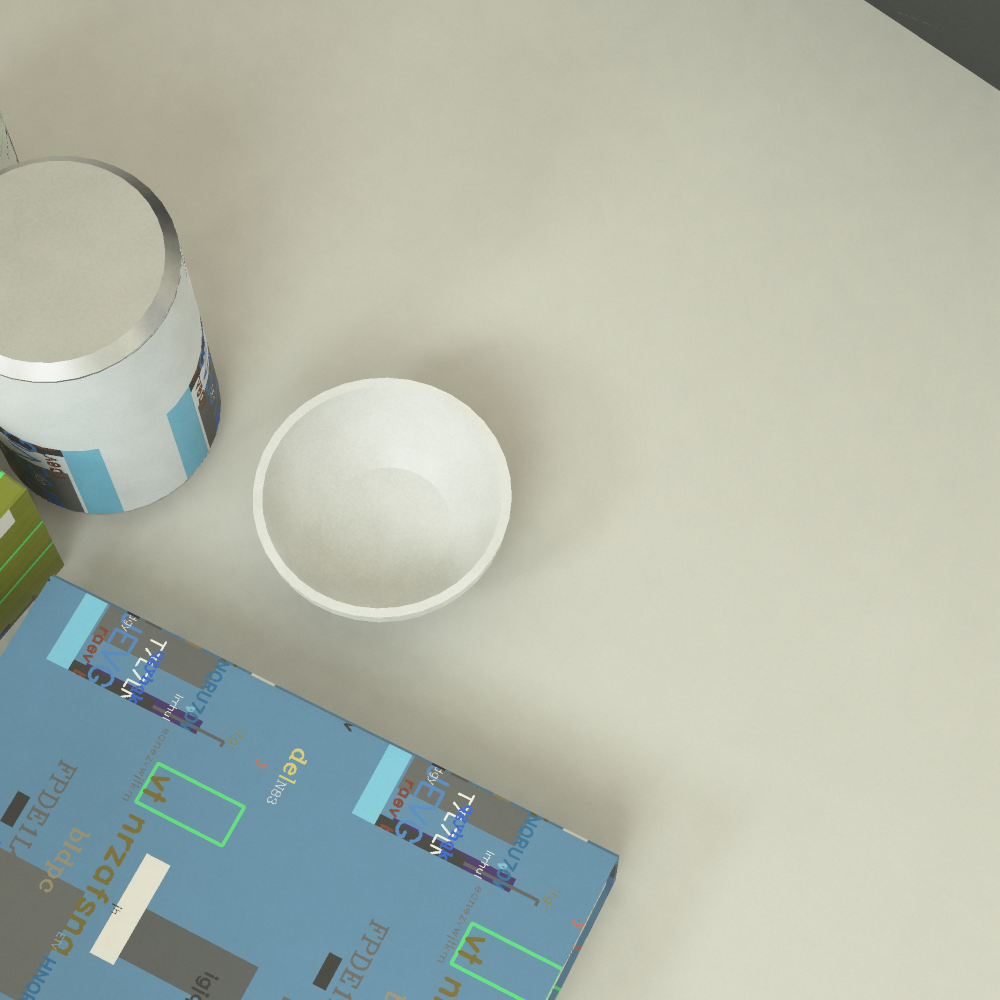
Taking depth into account, the bowl located at x=382, y=499 and the spot at x=796, y=807 are 6.5 inches apart.
Checking the can located at x=98, y=340 against the spot at x=514, y=88, the farther from the camera turns out to be the spot at x=514, y=88.
Relative to the camera, the bowl located at x=382, y=499 sits at a depth of 31.1 inches.
